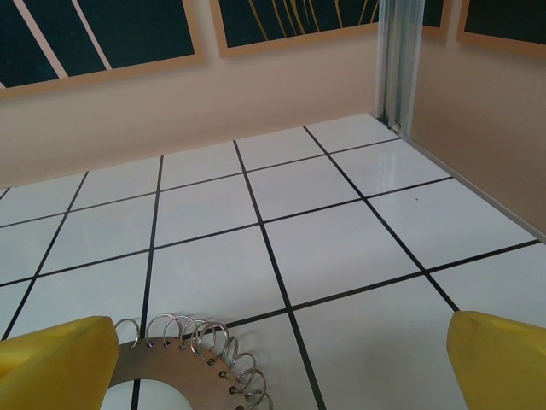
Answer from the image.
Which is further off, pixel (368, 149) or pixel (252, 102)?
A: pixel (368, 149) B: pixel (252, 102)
B
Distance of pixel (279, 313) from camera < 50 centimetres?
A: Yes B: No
A
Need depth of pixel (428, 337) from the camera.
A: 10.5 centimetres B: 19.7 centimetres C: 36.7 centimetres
B
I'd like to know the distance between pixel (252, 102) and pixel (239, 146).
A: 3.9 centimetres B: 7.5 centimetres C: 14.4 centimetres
B
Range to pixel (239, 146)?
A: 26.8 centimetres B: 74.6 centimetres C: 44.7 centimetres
C
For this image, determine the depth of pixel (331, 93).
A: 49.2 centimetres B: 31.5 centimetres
A
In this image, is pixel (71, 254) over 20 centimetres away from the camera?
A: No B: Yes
B
